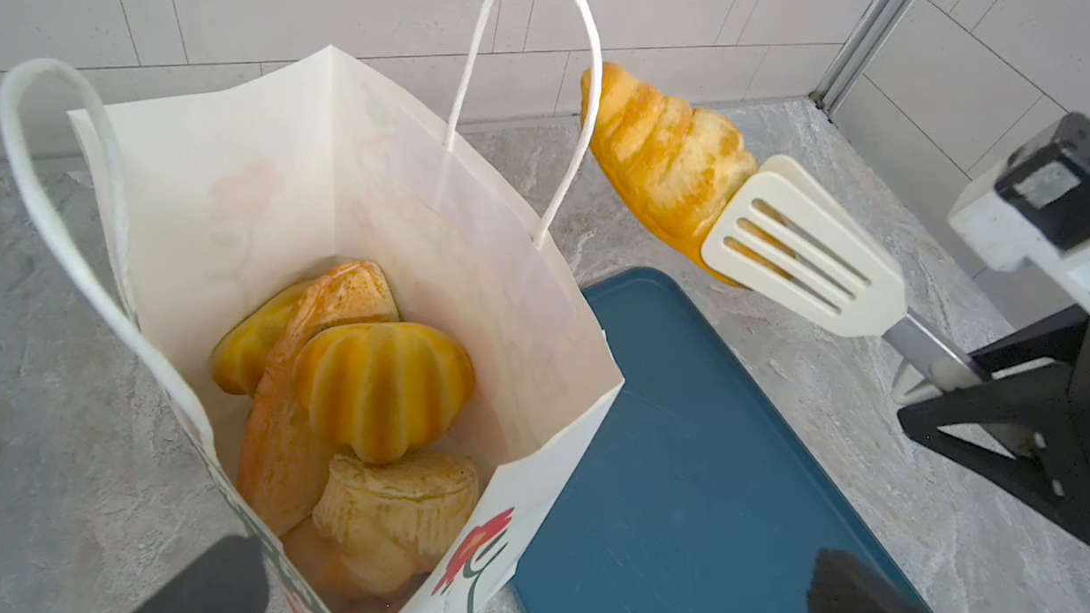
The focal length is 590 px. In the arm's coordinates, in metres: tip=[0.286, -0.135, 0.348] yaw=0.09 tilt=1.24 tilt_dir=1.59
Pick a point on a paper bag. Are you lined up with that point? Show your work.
Paper bag: pixel (289, 175)
Where the gripper would land if it went straight down: below the image
Offset right in the image ≈ -0.103 m
Offset up in the image ≈ 0.205 m
Image right, in the arm's axes = (cos(yaw), sin(yaw)) = (cos(0.09), sin(0.09)) = (0.996, 0.090)
Image up, in the arm's axes = (-sin(yaw), cos(yaw)) = (-0.090, 0.996)
Move = offset right × image right + offset up × image up = -0.103 × (0.996, 0.090) + 0.205 × (-0.090, 0.996) = (-0.121, 0.195) m
Target = tip + move = (0.286, -0.135) + (-0.121, 0.195) = (0.165, 0.060) m
Distance to move = √((-0.121)² + 0.195²) = 0.229 m
Lined up (within 0.02 m)? 0.229 ≥ 0.02, so no
